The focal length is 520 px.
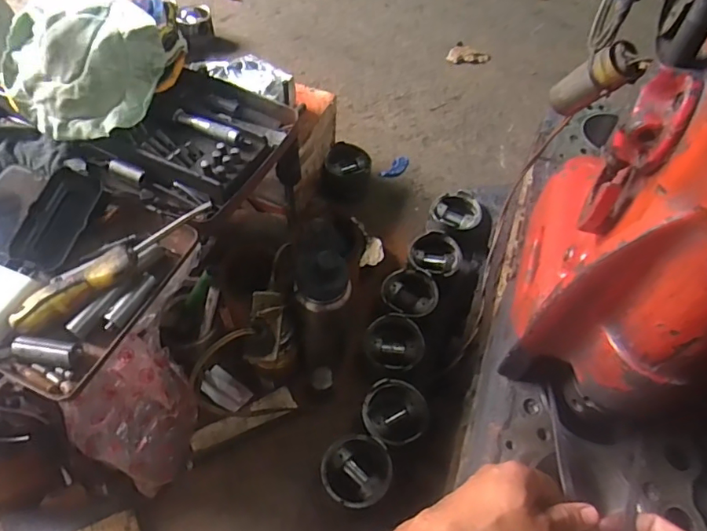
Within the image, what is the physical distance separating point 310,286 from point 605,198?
0.378 m

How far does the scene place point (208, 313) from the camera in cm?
76.5

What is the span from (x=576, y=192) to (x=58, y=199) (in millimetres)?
539

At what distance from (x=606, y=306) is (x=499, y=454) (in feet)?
0.591

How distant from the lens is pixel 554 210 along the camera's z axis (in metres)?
0.543

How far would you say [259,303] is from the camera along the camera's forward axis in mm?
715

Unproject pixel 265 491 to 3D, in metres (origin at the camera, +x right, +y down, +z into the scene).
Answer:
(-0.126, 0.326, 0.743)

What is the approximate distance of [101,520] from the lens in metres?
0.690

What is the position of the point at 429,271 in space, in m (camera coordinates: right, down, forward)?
(0.128, 0.010, 0.869)

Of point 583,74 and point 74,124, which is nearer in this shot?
point 583,74

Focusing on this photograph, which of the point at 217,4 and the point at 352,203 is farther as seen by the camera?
the point at 217,4

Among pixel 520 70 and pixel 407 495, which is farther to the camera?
pixel 520 70

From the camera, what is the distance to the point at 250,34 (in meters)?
1.411

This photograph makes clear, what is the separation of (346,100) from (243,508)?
3.057ft

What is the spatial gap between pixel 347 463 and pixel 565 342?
0.386 meters

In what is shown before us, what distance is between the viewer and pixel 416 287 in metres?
0.872

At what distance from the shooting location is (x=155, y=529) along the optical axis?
0.697 m

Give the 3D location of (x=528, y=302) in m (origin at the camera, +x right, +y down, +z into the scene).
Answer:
(0.165, 0.035, 0.487)

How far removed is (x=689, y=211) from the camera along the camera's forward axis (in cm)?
30.3

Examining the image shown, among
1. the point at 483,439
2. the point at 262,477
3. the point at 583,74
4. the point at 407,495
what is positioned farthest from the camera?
the point at 262,477

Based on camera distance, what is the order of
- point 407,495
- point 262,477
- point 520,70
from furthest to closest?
point 520,70 → point 262,477 → point 407,495

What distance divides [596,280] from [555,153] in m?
0.425

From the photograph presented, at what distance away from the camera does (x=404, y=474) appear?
686 millimetres
